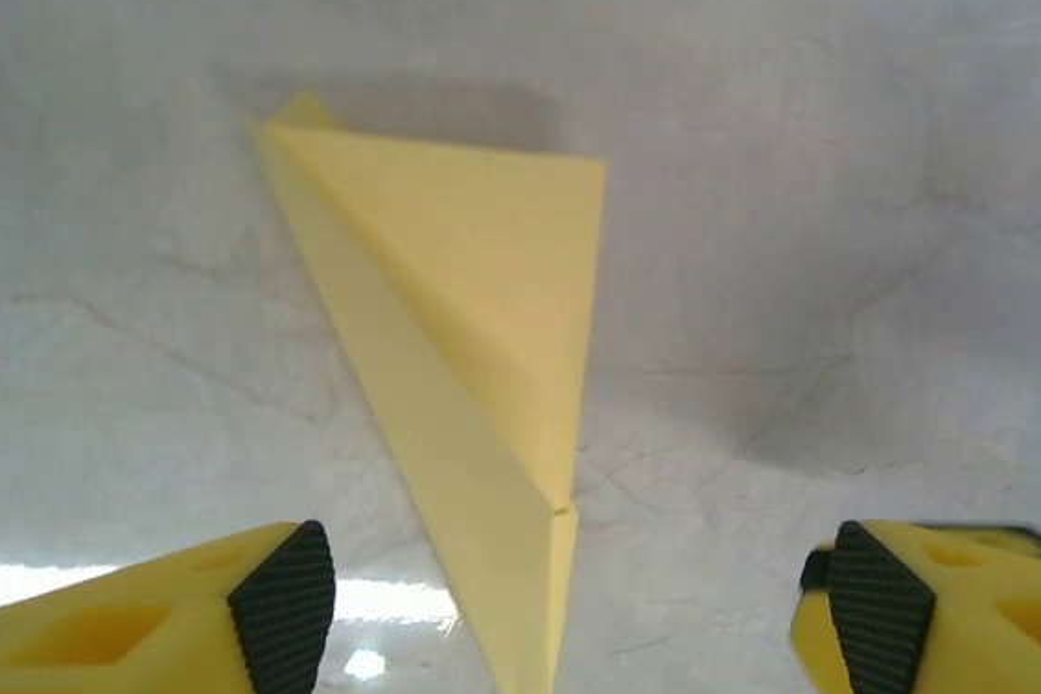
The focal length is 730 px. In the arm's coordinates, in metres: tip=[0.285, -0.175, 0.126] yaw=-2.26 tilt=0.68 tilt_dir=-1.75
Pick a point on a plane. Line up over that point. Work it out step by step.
Plane: pixel (470, 300)
Where the gripper would land: (326, 381)
Offset right in the image ≈ 0.039 m
Offset up in the image ≈ 0.018 m
Image right, in the arm's axes = (cos(yaw), sin(yaw)) = (cos(-2.26), sin(-2.26)) = (-0.636, -0.772)
Image up, in the arm's axes = (-sin(yaw), cos(yaw)) = (0.772, -0.636)
Move = offset right * image right + offset up * image up = 0.039 * (-0.636, -0.772) + 0.018 * (0.772, -0.636) = (-0.011, -0.042) m
Goal = tip + move = (0.285, -0.175) + (-0.011, -0.042) = (0.274, -0.217) m
Distance to move = sqrt((-0.011)^2 + (-0.042)^2) = 0.043 m
Lined up before moving (within 0.02 m)? 0.043 >= 0.02, so no
